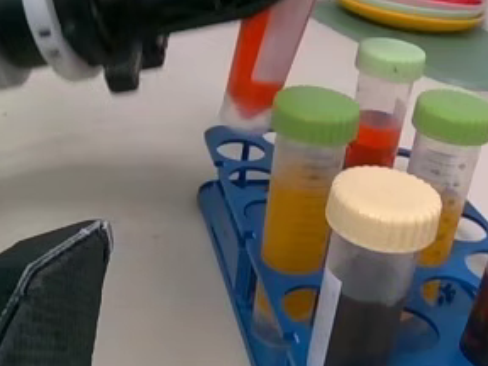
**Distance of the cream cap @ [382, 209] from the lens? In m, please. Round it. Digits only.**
0.19

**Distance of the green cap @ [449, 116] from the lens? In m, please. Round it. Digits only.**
0.27

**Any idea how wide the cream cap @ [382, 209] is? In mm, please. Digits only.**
32

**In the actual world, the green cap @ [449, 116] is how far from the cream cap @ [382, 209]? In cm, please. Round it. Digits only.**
9

